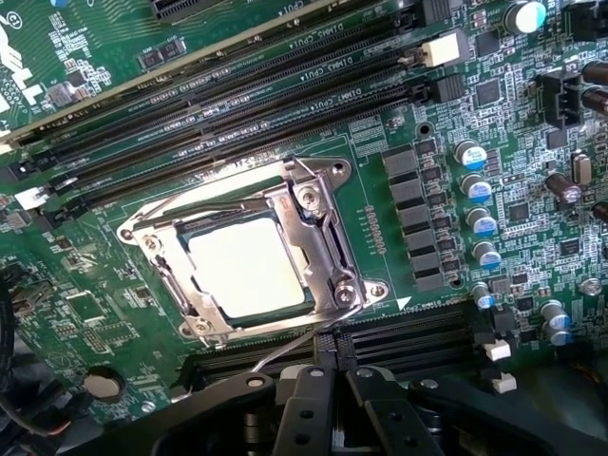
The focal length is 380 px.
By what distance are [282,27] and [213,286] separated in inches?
4.06

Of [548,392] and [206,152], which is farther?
[548,392]

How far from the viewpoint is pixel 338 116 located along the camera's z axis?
0.408ft

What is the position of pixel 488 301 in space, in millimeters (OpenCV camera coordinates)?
(75, 28, 150)

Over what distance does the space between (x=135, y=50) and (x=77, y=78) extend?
0.083 ft

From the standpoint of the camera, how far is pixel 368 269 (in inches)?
6.17

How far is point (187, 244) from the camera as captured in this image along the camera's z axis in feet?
0.504

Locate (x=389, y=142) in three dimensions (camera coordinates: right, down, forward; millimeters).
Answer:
(30, -31, 131)

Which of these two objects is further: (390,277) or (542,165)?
(390,277)

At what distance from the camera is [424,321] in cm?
16.2

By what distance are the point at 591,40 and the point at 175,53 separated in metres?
0.126

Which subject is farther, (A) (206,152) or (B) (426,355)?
(B) (426,355)

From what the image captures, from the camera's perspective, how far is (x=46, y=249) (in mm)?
170

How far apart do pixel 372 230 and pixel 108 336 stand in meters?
0.147

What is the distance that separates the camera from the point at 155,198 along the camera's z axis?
0.150 meters

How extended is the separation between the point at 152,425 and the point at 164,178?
92 mm

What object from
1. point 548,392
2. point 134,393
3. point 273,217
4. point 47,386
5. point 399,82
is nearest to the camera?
point 399,82

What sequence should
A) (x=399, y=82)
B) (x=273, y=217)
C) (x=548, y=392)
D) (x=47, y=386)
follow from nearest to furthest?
(x=399, y=82) → (x=273, y=217) → (x=548, y=392) → (x=47, y=386)

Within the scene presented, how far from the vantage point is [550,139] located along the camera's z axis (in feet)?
0.410

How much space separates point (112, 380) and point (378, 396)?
6.68 inches

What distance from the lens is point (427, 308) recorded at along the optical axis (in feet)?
0.537

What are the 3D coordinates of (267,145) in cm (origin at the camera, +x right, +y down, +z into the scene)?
(-1.3, -3.1, 13.4)

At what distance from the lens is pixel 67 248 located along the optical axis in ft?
0.551
